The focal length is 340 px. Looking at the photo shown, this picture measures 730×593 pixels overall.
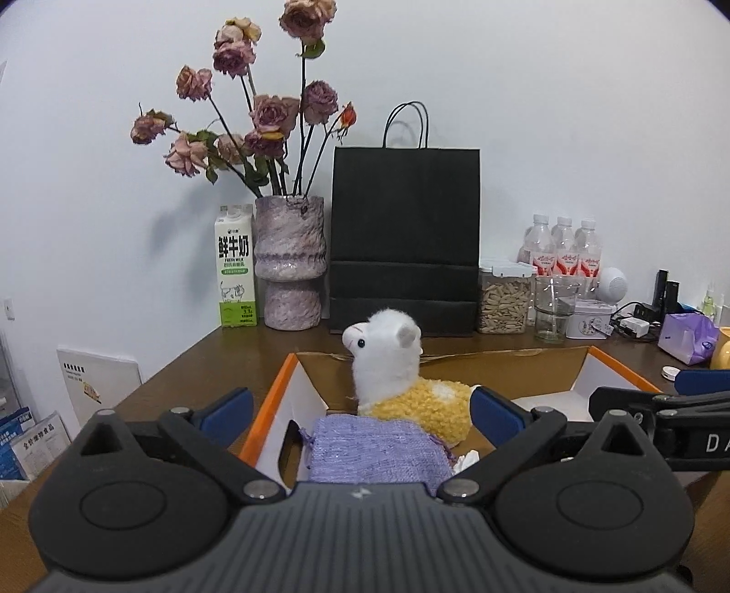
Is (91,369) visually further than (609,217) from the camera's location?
Yes

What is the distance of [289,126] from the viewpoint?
46.0 centimetres

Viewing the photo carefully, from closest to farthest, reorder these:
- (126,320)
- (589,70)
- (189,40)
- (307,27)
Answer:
(307,27)
(589,70)
(189,40)
(126,320)

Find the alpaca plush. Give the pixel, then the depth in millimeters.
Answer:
(402,379), 269 millimeters

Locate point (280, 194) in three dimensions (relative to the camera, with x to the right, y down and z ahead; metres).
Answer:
(-0.142, -0.192, 0.558)

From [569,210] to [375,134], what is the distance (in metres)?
0.446

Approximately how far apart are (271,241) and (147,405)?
0.342 meters

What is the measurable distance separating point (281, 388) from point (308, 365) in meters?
0.071

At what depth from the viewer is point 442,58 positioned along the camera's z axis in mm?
566

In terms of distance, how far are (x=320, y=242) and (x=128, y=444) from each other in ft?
1.822

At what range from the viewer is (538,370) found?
329mm

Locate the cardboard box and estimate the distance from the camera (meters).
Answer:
(292, 392), 0.276 meters

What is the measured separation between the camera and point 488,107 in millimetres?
588

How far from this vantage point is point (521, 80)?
22.10 inches

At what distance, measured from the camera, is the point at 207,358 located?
1.567 ft

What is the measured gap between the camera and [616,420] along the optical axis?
7.8 cm

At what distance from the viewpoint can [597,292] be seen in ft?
2.020

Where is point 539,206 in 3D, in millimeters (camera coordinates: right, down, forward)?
(373, -208, 632)

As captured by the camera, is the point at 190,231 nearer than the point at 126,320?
Yes
